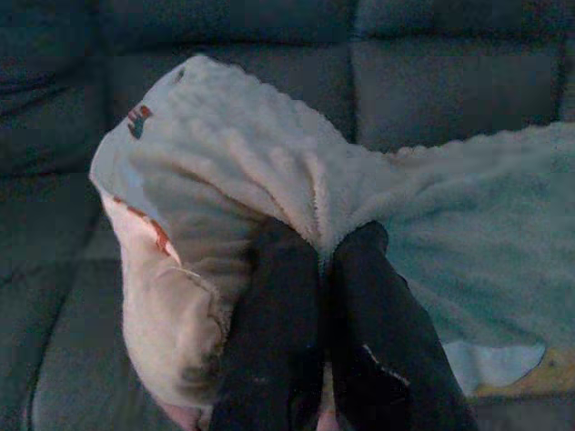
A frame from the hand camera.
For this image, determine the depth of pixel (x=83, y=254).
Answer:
555 mm
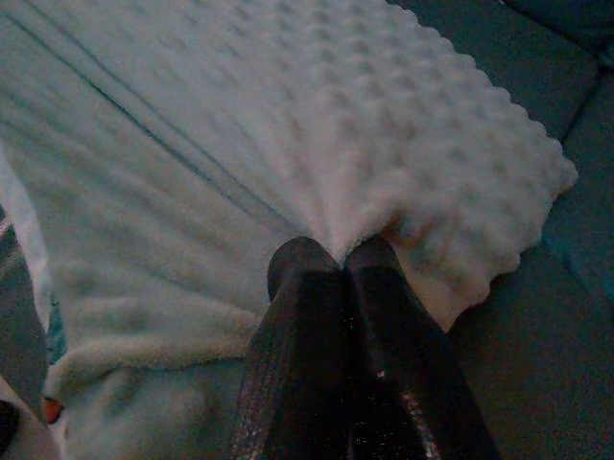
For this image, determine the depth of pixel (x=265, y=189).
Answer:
112 mm
